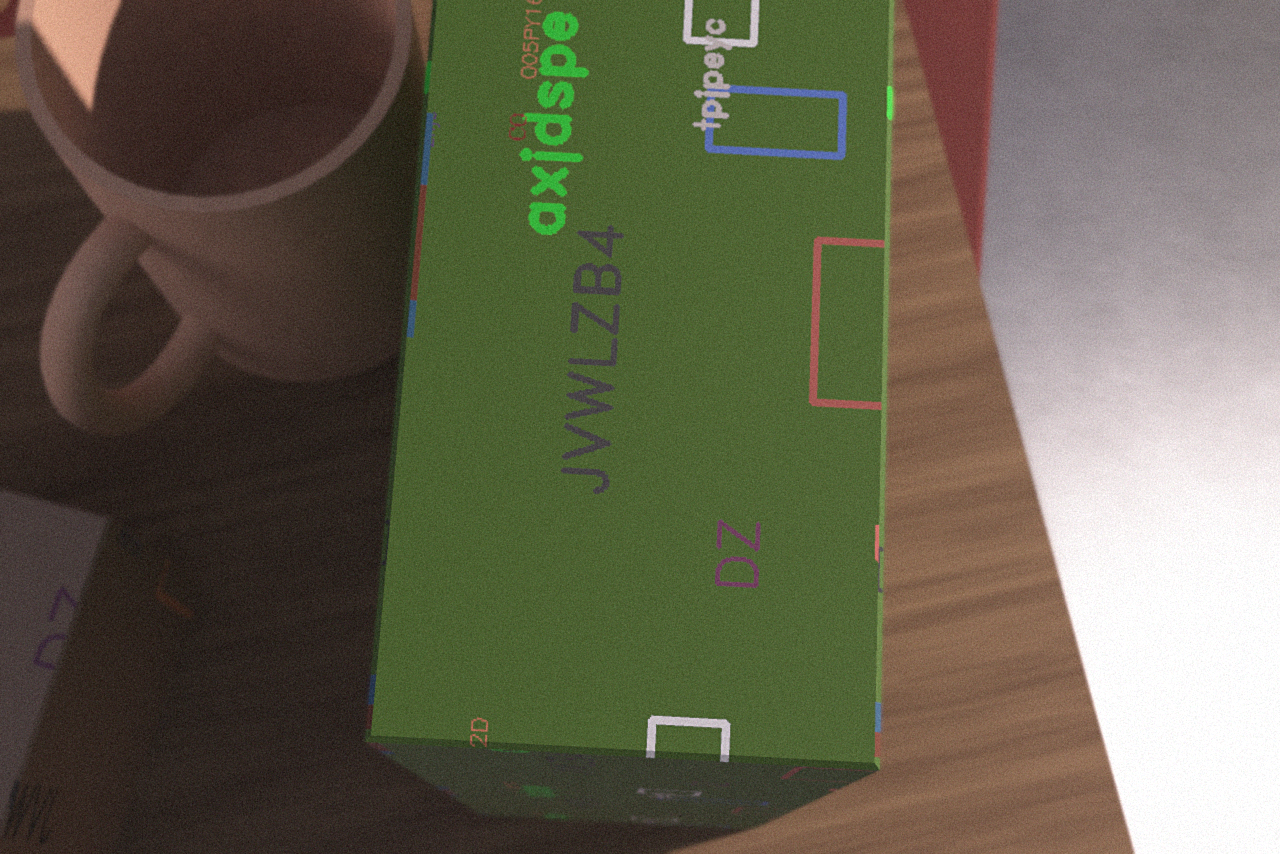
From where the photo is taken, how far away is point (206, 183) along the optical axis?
45.1 centimetres

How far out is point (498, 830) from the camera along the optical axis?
0.41 metres

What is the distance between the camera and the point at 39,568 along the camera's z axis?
0.35 m

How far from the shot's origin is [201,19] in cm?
40.3

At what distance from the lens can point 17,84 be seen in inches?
18.15

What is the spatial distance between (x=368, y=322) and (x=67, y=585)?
99 millimetres

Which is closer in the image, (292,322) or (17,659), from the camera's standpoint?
(17,659)

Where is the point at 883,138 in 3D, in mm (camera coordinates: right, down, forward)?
(33, -39, 240)

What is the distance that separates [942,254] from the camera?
1.486ft

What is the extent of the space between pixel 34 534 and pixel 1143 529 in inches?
38.52

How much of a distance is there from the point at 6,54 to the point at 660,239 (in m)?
0.29

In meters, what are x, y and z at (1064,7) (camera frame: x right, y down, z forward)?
(0.311, -0.307, 1.310)

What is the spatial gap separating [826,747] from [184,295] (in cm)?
22.2

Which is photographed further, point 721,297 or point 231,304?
point 231,304

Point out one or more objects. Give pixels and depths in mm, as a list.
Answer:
- box [642, 411]: 230 mm

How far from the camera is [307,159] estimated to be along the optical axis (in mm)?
453

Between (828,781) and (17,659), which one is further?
(17,659)

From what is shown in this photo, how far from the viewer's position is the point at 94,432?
0.38m
